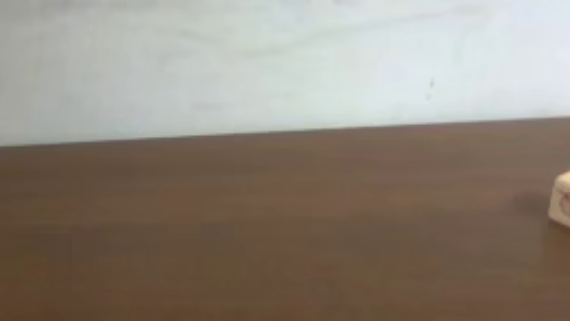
<question>Which of the point at (191, 212) and the point at (555, 112) is at the greater distance from the camera? Tell me briefly.</question>
<answer>The point at (555, 112) is the farther one.</answer>
<question>Camera-wise, the point at (38, 274) or the point at (158, 204), which is closer? Tell me briefly.</question>
<answer>The point at (38, 274) is nearer the lens.</answer>
<question>If you measured from the camera, how much farther would the point at (479, 36) be than the point at (145, 197), in mm? No need to be exact. Tell me briefly.</question>
<answer>85 millimeters behind.</answer>
